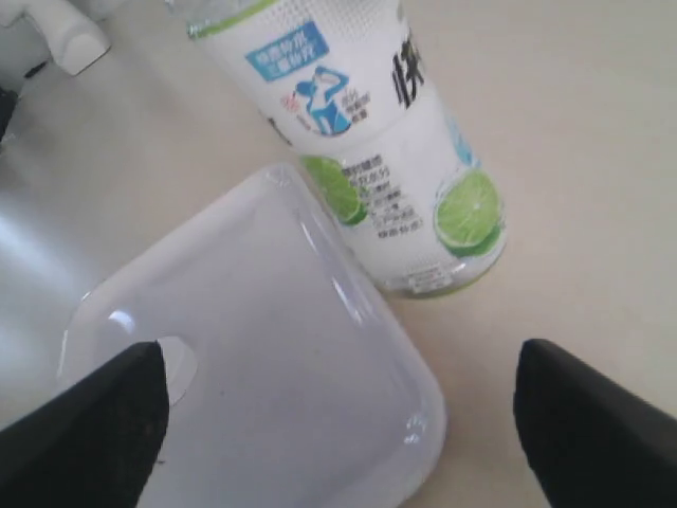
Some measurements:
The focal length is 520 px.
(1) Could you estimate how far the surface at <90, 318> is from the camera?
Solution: 36.4cm
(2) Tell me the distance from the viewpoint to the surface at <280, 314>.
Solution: 27.1cm
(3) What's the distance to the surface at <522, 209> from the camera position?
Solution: 23.7cm
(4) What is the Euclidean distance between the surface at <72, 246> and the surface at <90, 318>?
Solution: 13.3cm
